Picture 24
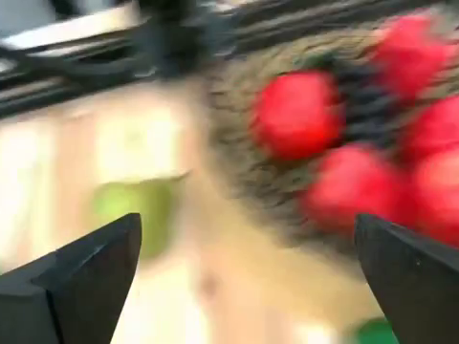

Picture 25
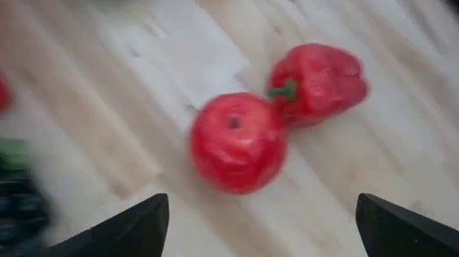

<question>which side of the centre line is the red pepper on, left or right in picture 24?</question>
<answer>Right.</answer>
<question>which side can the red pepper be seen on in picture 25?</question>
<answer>Right.</answer>
